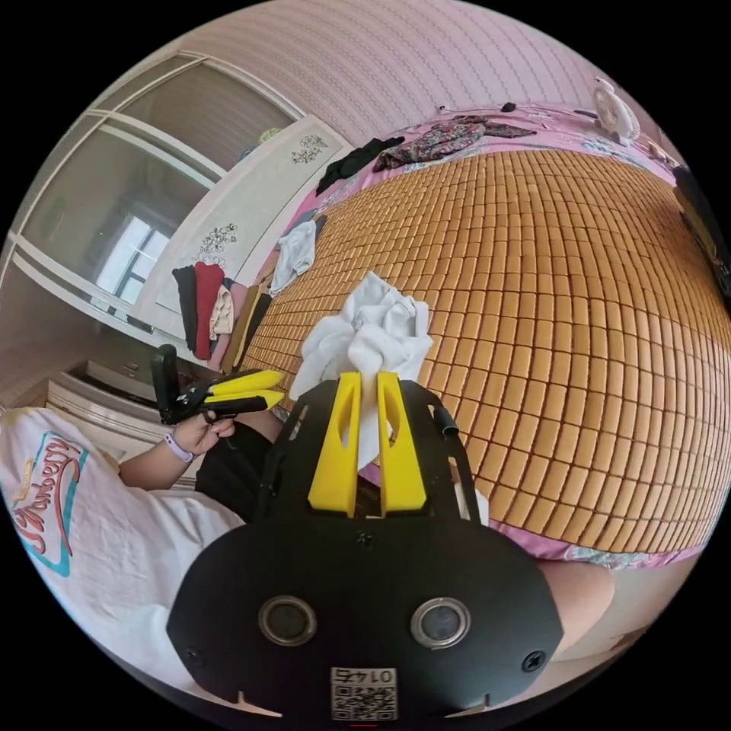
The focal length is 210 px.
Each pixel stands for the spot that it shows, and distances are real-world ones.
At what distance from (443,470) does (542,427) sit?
0.185 metres

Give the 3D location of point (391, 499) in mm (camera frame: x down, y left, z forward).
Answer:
(38, -7, 59)

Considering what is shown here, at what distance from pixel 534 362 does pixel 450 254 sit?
224 mm

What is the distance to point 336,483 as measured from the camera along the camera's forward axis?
63 millimetres

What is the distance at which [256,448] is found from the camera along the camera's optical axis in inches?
16.30

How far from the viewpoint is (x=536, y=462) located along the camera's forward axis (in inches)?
6.34

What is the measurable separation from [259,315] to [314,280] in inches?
10.62

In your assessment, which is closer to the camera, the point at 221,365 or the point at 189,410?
the point at 189,410

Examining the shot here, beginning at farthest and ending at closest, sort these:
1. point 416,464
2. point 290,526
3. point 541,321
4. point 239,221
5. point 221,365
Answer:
point 239,221 > point 221,365 > point 541,321 > point 416,464 > point 290,526

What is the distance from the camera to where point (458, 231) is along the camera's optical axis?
0.320 metres

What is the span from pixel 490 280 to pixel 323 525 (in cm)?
32.3

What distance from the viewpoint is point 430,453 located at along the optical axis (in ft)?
0.234

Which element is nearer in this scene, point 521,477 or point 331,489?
point 331,489

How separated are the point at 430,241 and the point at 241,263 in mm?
1000

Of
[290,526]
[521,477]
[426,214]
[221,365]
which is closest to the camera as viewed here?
[290,526]

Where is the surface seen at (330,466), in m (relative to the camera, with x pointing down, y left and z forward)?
(0.032, 0.012, 0.068)

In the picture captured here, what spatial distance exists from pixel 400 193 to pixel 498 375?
0.577m

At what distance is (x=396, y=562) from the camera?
0.039 meters

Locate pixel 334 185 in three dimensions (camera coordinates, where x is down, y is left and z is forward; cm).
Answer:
(-105.4, 18.1, 92.1)

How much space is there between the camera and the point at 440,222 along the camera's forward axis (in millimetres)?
347

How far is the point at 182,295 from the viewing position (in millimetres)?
522

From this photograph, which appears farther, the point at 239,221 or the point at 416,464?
the point at 239,221

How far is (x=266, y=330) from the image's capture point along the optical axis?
62.5cm
